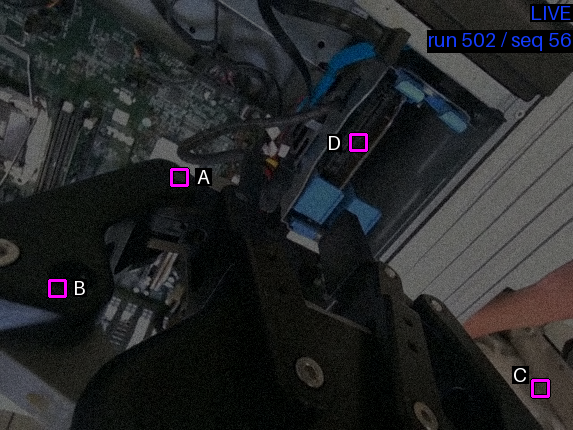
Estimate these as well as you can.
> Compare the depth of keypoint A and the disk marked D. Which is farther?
the disk marked D
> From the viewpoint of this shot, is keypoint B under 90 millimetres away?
yes
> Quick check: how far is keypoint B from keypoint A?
54 millimetres
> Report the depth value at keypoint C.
715 millimetres
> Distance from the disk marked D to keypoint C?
802 millimetres
